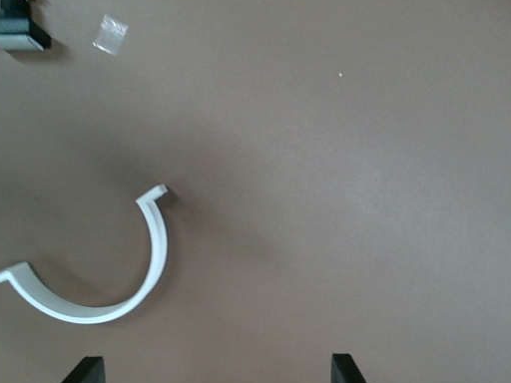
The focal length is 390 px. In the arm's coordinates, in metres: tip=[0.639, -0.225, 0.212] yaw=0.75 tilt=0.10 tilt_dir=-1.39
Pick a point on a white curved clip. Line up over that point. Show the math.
White curved clip: at (100, 314)
Going straight down, the gripper lands at: (246, 242)
Gap right in the image: about -0.146 m
Gap up in the image: about -0.069 m
Image right, in the arm's axes = (cos(yaw), sin(yaw)) = (cos(0.75), sin(0.75)) = (0.732, 0.682)
Image up, in the arm's axes = (-sin(yaw), cos(yaw)) = (-0.682, 0.732)
Move = gap right * image right + gap up * image up = -0.146 * (0.732, 0.682) + (-0.069) * (-0.682, 0.732) = (-0.060, -0.150) m
Goal = tip + move = (0.639, -0.225) + (-0.060, -0.150) = (0.579, -0.375) m
Length of the move = sqrt((-0.060)^2 + (-0.150)^2) = 0.162 m
Lined up to begin with (within 0.02 m)? 0.162 >= 0.02, so no
